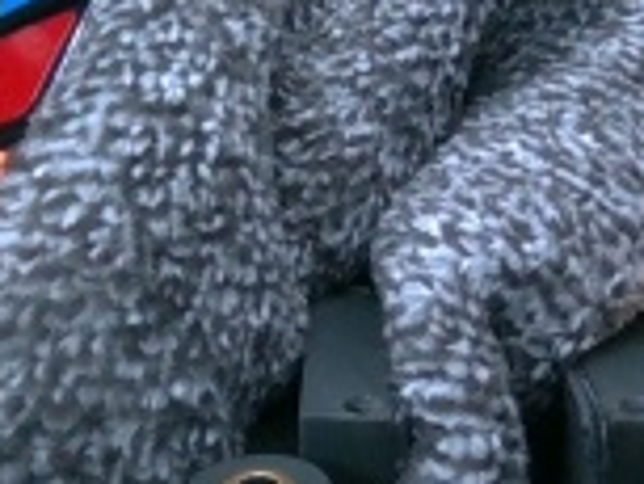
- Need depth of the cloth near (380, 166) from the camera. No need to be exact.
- 3 inches.
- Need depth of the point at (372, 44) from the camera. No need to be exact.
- 3 inches.
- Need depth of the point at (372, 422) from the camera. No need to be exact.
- 3 inches.
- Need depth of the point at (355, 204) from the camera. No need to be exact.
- 3 inches.
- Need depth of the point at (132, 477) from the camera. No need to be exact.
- 3 inches.
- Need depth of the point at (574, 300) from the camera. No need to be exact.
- 3 inches.
